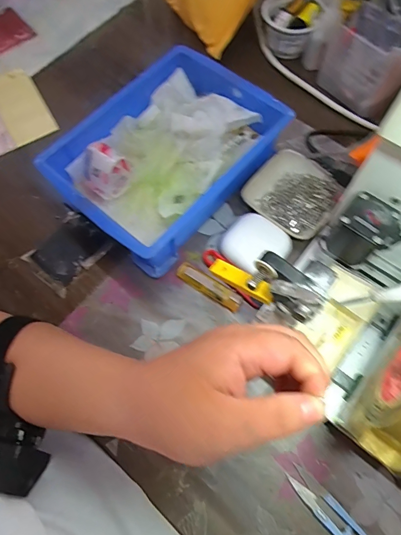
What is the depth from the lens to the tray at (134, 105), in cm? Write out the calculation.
Edge pixels: (237, 75), (99, 229)
True span across the line of sight: about 24.7 cm
Apparent span = sqrt((237 - 99)^2 + (229 - 75)^2) = 207 px
Focal length: about 370 px
Depth = focal length * true span / apparent span = 370 * 24.7 / 207 = 44.1 cm
